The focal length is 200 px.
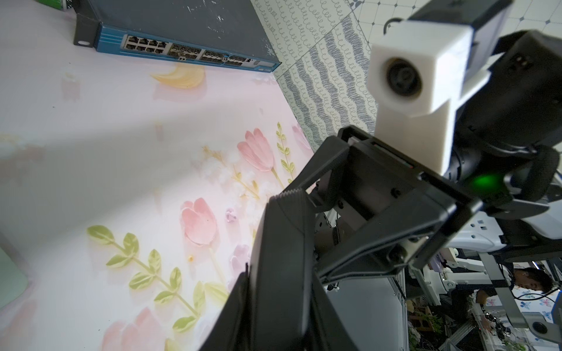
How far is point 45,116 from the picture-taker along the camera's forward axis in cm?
20.8

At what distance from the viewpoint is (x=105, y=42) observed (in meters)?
0.26

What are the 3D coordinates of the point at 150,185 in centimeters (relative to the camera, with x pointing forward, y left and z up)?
(26.3, 16.9, -1.8)

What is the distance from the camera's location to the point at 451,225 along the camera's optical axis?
0.392ft

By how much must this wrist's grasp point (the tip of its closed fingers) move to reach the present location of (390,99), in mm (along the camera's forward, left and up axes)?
(7, -59, 85)

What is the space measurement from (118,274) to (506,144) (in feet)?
1.18

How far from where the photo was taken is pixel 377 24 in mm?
531

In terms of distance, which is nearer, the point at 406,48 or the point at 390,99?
the point at 406,48

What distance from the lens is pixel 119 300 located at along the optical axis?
0.668 ft

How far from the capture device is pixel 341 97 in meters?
0.64

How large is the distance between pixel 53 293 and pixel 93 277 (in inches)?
1.03

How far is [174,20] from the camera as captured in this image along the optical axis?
335mm

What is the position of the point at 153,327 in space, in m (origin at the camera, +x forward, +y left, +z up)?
(0.217, 0.137, -0.162)

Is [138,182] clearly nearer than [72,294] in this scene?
No

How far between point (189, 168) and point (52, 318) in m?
0.20

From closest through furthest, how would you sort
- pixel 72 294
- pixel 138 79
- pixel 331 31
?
pixel 72 294, pixel 138 79, pixel 331 31

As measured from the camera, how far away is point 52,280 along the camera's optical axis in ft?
0.58

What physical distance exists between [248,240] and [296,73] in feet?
1.83

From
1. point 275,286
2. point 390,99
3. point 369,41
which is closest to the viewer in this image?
point 275,286

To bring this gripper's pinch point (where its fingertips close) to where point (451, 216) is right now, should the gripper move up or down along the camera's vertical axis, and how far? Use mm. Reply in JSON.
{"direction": "up", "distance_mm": 25}

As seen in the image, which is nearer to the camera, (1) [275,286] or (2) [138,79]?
(1) [275,286]

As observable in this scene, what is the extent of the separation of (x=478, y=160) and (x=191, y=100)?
1.313 feet

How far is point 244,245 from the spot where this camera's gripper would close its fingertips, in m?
0.26

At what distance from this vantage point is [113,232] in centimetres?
21.8

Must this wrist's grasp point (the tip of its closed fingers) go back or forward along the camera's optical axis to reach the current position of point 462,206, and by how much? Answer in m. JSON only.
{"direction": "forward", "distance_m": 0.019}

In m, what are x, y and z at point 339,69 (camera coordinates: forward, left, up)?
(0.613, -0.192, 0.297)

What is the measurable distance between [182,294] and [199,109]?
11.02 inches
